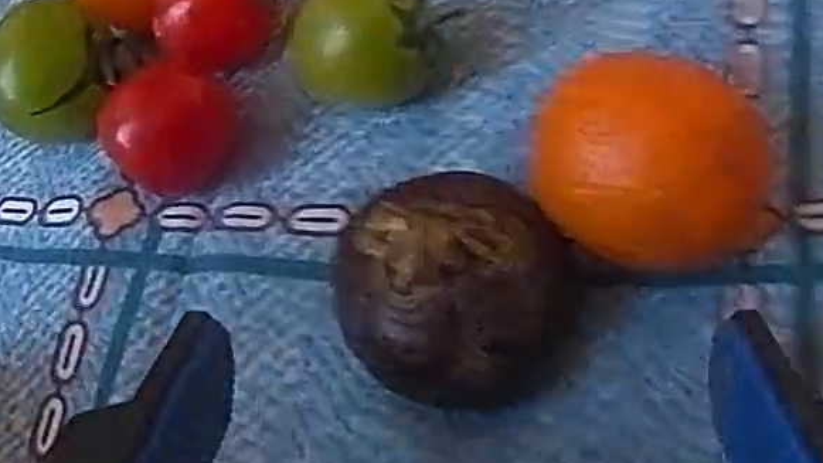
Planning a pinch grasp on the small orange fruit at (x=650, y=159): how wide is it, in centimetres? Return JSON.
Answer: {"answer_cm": 3.8}
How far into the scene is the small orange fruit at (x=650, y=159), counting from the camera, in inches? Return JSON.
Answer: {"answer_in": 4.9}
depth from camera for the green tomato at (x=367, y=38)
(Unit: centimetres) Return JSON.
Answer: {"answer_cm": 16.4}
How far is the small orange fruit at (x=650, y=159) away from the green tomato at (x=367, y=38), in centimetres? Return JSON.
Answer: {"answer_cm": 6.4}
